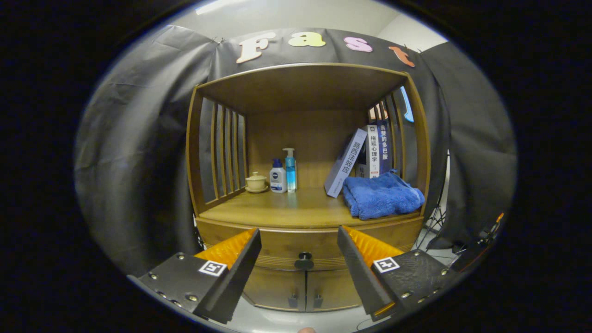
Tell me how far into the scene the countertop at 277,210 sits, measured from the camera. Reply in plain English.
370 millimeters, roughly.
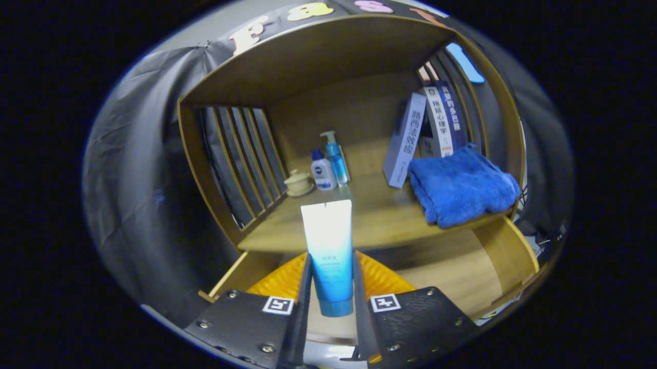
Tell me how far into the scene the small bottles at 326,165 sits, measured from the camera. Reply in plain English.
455 millimeters, roughly.
